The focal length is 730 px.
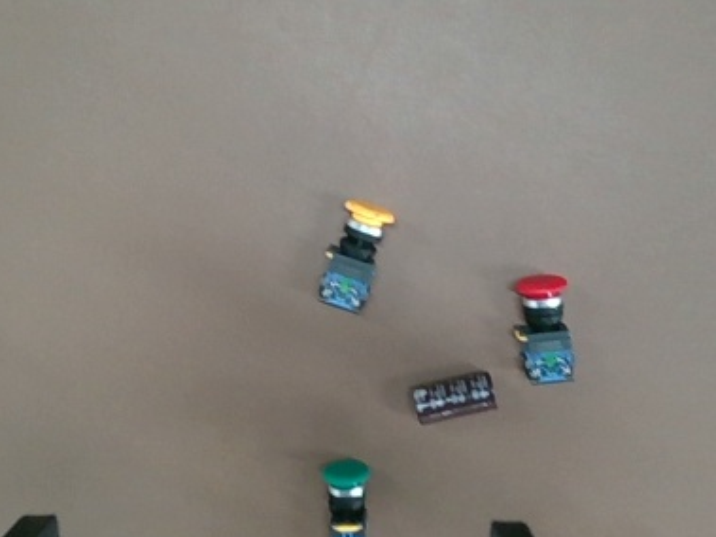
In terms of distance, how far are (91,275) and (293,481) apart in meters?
0.238

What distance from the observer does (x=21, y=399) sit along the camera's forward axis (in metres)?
0.606

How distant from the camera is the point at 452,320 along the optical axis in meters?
0.579

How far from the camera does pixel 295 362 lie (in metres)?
0.590

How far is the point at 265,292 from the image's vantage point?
583 millimetres

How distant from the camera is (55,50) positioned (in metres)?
0.564

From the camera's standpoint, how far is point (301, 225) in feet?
1.884

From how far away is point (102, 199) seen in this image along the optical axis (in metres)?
0.579

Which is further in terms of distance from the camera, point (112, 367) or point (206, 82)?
point (112, 367)

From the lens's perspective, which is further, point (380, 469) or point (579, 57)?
point (380, 469)

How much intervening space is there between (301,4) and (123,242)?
0.233 metres

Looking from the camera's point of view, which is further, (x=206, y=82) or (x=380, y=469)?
(x=380, y=469)

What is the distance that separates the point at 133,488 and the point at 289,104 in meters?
0.346

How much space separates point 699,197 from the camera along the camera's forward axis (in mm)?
557

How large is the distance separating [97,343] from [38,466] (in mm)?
124

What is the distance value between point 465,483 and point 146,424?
26.8 centimetres

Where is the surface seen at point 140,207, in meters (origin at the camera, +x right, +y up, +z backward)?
(-0.174, 0.049, -0.578)

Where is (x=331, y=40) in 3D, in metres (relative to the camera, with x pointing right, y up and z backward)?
(-0.020, 0.172, -0.554)

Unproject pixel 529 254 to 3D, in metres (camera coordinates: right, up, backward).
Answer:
(0.132, 0.011, -0.569)

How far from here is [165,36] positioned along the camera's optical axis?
1.834 feet

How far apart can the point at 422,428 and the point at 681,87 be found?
1.065 feet
